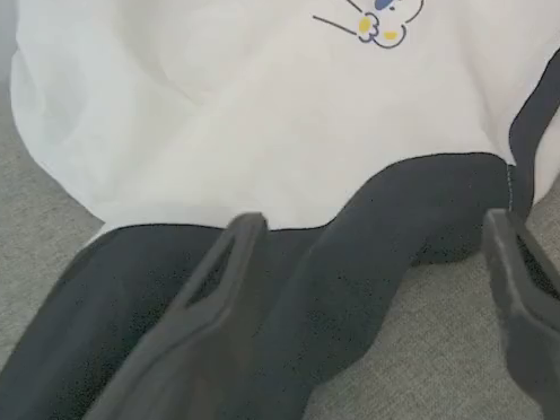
**Question:** From where this photo was taken, how far away is the surface at column 495, row 20?
**Answer:** 245mm.

**Question:** From where this photo was taken, how far away is the surface at column 220, row 299?
**Answer:** 89mm.

**Question:** Looking at this photo, what's the depth of the surface at column 300, row 119?
**Answer:** 236mm.

**Question:** How far is the surface at column 495, row 20 away from the surface at column 448, row 360?
**Answer:** 161mm.

**Question:** Which is closer to where the photo was taken from, the surface at column 448, row 360 or the surface at column 175, row 383?
**Answer:** The surface at column 175, row 383.

